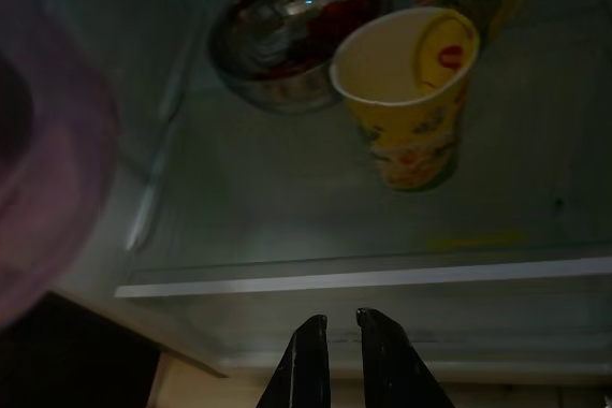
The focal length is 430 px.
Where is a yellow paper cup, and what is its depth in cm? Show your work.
Position in the image: (399, 71)
Edge pixels: (332, 80), (460, 107)
Apparent span = √((460 - 332)² + (107 - 80)²) = 131 px
Physical span ≈ 8.5 cm
Depth = focal length × physical span / apparent span = 430 × 8.5 / 131 = 27.9 cm
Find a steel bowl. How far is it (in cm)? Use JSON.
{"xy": [271, 46], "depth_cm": 41.7}
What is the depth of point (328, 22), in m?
0.412
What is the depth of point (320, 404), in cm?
7.7
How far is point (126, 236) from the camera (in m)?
0.402
